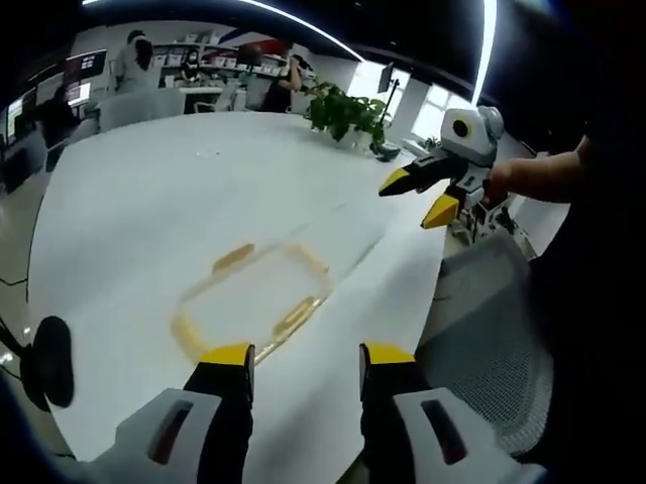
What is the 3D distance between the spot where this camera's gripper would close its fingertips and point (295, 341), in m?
0.10

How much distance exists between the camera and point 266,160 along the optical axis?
0.53m

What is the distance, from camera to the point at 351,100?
2.389 feet

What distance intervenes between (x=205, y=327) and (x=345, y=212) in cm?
34.7

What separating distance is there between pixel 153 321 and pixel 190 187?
27.5cm

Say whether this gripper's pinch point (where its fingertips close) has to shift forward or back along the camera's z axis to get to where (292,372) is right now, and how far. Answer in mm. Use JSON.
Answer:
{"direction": "forward", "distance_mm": 56}

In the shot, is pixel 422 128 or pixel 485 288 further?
pixel 422 128

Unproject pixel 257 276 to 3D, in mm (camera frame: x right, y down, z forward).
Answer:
(-72, 40, 256)

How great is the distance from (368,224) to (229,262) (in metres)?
0.30

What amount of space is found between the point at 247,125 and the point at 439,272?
2.926 ft

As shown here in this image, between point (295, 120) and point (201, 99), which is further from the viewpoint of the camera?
point (201, 99)

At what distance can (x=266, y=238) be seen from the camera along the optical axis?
31.2cm

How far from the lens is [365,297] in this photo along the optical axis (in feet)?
0.93

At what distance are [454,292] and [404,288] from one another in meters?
0.12

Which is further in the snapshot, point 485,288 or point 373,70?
point 373,70

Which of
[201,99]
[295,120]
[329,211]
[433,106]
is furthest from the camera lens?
[433,106]

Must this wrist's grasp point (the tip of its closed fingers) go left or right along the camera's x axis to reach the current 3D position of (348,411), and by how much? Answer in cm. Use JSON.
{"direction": "right", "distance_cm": 3.5}

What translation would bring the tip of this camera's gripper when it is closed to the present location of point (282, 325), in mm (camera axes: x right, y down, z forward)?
(-29, 25, 63)

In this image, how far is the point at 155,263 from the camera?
213 mm

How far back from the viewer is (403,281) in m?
0.33

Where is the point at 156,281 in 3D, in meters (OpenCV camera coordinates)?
(-0.186, 0.044, 0.197)

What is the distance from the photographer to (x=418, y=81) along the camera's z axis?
13.236 ft

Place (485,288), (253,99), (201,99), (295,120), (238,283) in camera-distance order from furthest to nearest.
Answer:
(201,99), (253,99), (295,120), (485,288), (238,283)

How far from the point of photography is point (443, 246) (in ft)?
1.62

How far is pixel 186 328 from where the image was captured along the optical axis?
17.6cm

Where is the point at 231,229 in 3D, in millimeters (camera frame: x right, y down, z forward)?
(-126, -22, 303)

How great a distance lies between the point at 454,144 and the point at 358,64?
658.6 cm
